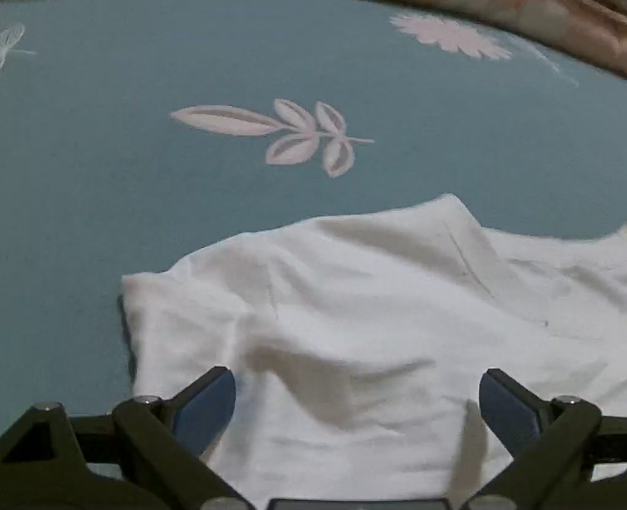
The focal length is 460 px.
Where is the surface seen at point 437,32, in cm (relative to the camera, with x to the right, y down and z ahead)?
(13.6, -25.6, 46.7)

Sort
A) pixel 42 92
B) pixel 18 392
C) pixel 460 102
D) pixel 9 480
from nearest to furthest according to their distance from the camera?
pixel 9 480, pixel 18 392, pixel 42 92, pixel 460 102

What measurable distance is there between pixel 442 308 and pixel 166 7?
0.406 metres

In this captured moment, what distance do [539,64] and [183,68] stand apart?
1.384 ft

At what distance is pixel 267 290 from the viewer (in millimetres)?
183

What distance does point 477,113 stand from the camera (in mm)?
347

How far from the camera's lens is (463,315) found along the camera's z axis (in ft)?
0.642

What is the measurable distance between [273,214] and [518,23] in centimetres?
52.8

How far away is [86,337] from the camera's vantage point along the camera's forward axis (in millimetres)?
168

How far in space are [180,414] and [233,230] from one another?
0.403 ft

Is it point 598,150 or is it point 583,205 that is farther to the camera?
point 598,150

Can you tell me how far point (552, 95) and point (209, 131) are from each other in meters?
0.360

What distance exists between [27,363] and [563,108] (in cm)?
48.3

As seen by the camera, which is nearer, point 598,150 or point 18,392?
point 18,392

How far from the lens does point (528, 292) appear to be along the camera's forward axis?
8.40 inches

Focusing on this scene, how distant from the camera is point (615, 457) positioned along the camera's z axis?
0.082 m

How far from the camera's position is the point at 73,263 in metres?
0.190

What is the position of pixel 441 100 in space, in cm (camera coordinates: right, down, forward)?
(10.1, -12.6, 34.7)

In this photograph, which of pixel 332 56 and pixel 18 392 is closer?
pixel 18 392

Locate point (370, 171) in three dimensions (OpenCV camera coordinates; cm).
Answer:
(3.3, -4.9, 26.5)

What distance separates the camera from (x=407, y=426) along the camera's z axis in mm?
158

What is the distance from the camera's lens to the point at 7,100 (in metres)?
0.268

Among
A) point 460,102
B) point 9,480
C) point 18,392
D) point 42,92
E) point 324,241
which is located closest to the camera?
point 9,480
